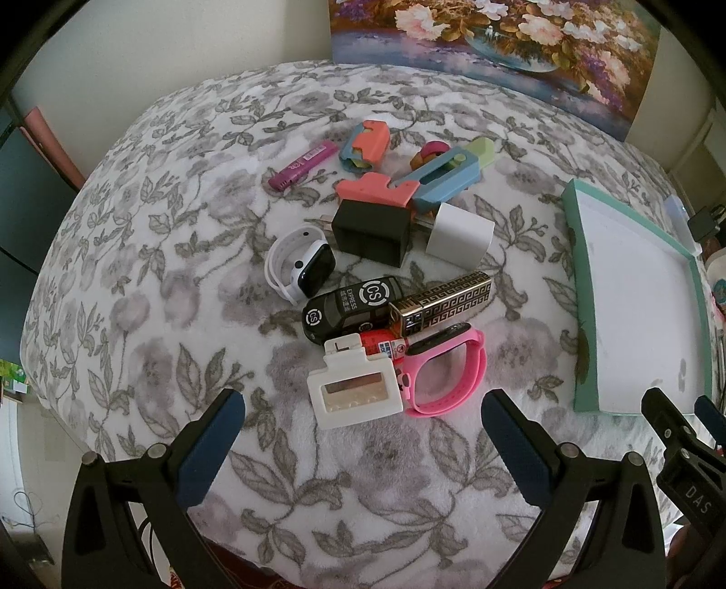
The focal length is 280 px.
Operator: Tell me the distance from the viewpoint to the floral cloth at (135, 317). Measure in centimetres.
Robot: 20.8 centimeters
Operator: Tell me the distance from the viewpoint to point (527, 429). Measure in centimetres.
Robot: 7.4 centimeters
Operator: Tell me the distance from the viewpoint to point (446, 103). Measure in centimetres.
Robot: 28.8 centimeters
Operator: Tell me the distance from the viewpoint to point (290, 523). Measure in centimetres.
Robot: 15.1 centimeters
